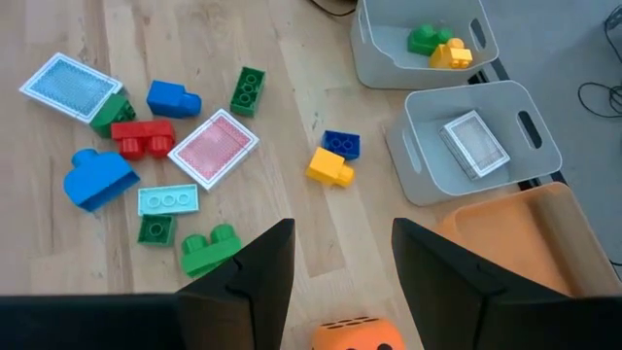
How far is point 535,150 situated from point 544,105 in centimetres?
168.9

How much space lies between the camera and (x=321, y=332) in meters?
0.31

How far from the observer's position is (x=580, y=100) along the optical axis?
1.81 metres

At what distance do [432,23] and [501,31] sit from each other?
1.77 m

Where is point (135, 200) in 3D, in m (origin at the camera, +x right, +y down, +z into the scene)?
(-0.205, 0.028, 0.361)

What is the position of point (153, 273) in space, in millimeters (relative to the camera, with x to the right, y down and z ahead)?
(-173, 105, 339)

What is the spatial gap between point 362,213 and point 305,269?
10.3cm

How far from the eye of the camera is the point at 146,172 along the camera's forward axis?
0.37 m

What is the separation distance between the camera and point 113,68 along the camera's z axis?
0.41 metres

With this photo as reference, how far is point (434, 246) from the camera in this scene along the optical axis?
0.08 m

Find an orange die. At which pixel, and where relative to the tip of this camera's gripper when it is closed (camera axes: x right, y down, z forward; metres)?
(355, 333), offset (0.028, 0.124, 0.175)

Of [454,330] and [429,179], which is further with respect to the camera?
[429,179]

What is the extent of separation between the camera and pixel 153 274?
0.34m

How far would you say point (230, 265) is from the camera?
69 mm

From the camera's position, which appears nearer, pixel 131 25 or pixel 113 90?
pixel 113 90

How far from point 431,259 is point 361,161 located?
36.4cm

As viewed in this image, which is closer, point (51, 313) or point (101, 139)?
point (51, 313)

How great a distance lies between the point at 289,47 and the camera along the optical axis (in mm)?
479
